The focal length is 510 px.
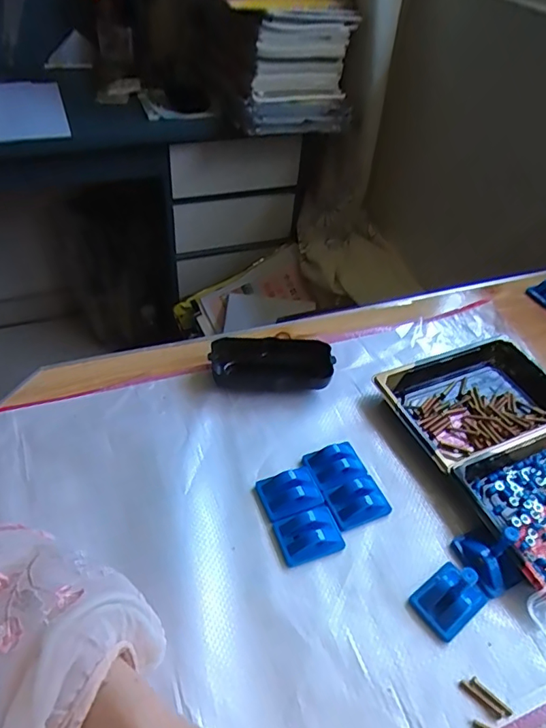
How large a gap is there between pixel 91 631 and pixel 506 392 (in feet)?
1.332

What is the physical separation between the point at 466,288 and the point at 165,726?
0.540 meters

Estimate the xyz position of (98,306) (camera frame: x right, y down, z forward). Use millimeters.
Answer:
(-587, -193, 1716)

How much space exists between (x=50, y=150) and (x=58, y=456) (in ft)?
2.409

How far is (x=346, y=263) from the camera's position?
1.226m

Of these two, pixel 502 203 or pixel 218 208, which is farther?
pixel 502 203

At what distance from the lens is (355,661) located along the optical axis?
1.029 feet

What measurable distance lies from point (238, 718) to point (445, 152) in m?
1.463

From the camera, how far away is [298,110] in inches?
41.53

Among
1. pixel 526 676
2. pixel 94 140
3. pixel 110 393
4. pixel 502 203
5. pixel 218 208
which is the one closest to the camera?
pixel 526 676

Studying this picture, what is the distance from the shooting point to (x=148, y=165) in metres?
1.063

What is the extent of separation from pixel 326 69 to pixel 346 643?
1.068m

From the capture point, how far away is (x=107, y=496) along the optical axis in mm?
379

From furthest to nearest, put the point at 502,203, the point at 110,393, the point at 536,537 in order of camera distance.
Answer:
the point at 502,203 → the point at 110,393 → the point at 536,537

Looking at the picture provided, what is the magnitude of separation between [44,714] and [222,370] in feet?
0.962

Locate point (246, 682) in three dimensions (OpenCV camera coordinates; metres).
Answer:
(-0.016, 0.188, 0.302)

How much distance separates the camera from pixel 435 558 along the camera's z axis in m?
0.368

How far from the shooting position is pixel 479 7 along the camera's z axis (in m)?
1.153

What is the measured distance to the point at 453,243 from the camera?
160.5 cm

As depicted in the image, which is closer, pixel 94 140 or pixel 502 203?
pixel 94 140

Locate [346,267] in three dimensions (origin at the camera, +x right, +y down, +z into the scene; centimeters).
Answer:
(17.5, -23.1, 122.4)

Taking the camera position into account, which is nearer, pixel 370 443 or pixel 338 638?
pixel 338 638

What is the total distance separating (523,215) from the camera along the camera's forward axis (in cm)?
157.0
